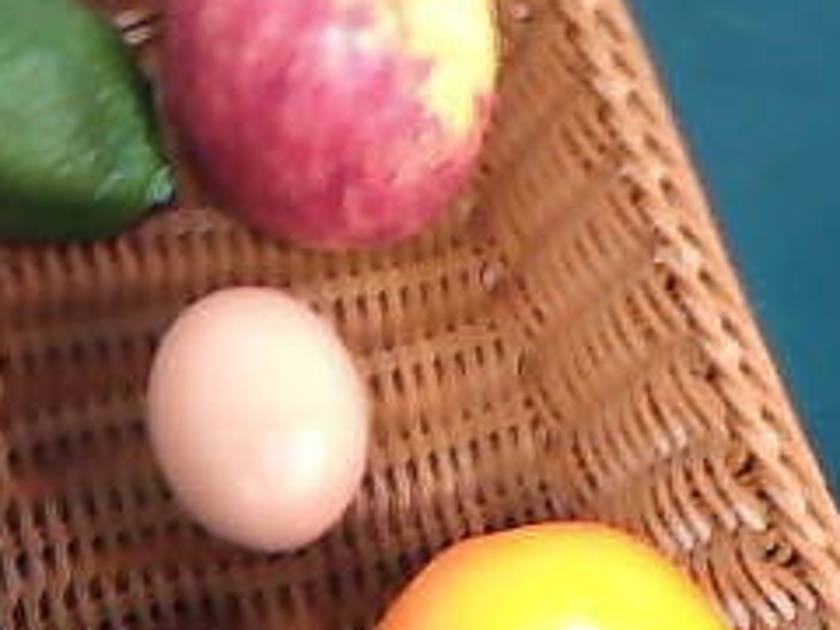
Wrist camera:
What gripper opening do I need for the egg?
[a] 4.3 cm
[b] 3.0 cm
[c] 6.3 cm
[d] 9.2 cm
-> a
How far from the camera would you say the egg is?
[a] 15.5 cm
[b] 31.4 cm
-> b
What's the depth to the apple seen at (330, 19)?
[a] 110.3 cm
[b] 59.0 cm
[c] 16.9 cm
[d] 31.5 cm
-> d
